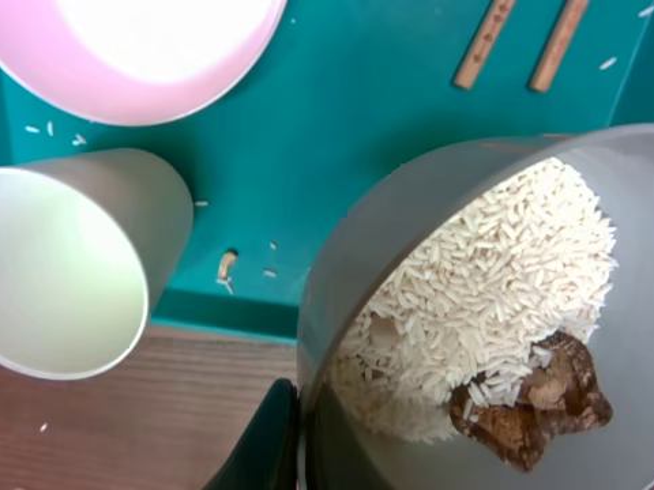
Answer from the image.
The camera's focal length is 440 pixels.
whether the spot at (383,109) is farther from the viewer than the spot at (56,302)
Yes.
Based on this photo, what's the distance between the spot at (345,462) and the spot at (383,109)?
Around 0.163 meters.
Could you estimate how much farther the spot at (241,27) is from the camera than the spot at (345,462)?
Around 0.118 meters.
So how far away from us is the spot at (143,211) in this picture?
Around 0.151 meters.
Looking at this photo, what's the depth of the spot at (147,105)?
Around 0.163 meters.
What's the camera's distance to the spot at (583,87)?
Around 0.191 meters.
